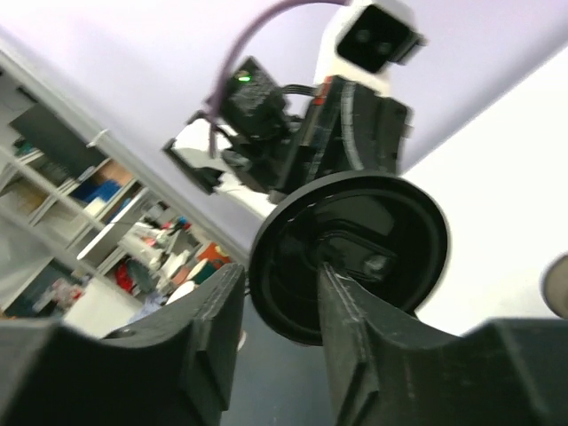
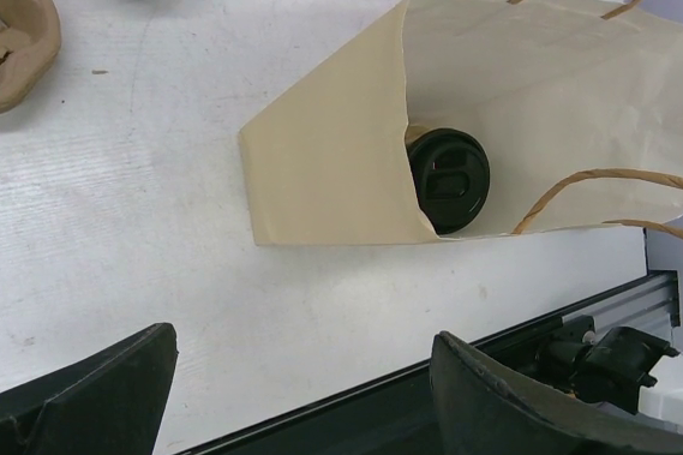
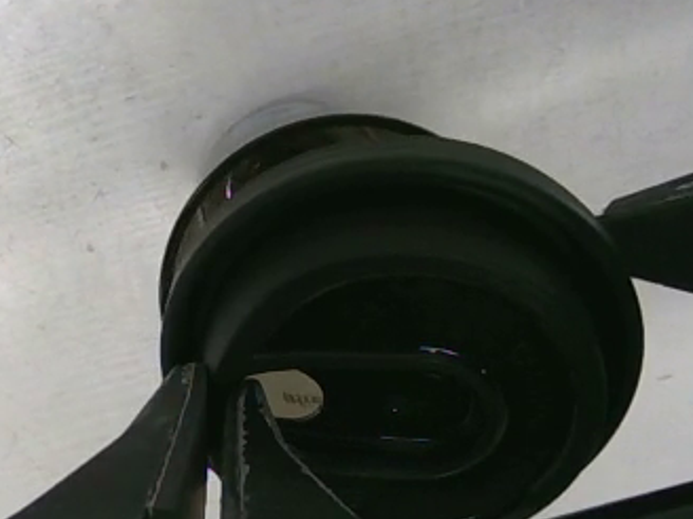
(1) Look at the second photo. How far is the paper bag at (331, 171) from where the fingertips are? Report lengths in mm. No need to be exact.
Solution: 158
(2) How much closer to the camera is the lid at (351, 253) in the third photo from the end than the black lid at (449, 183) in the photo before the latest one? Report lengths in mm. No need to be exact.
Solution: 242
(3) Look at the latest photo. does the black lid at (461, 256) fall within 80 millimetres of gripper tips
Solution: Yep
